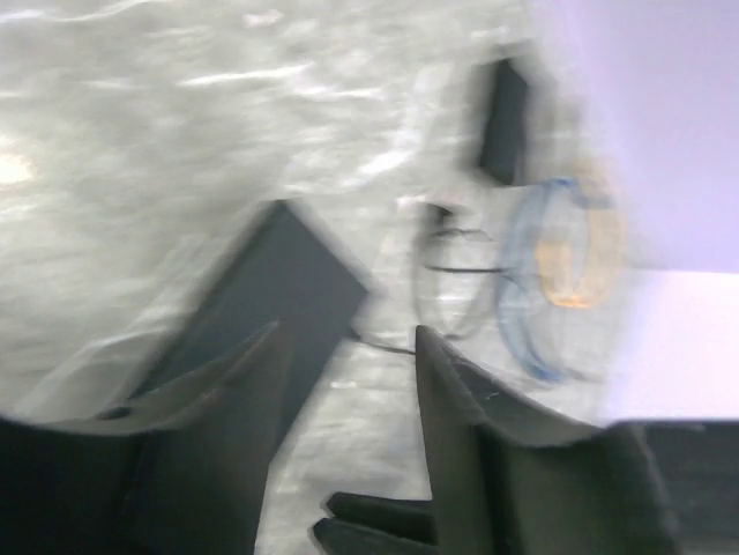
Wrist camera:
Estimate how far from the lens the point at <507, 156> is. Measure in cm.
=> The camera is 44.2 cm from the point at <507, 156>.
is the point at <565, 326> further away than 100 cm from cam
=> no
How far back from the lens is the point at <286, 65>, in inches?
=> It's 11.4 in away.
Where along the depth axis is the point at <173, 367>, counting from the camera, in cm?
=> I'd say 23.5 cm.
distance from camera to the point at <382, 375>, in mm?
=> The camera is 375 mm from the point at <382, 375>.
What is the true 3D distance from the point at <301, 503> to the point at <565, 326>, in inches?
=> Best guess: 16.6 in.
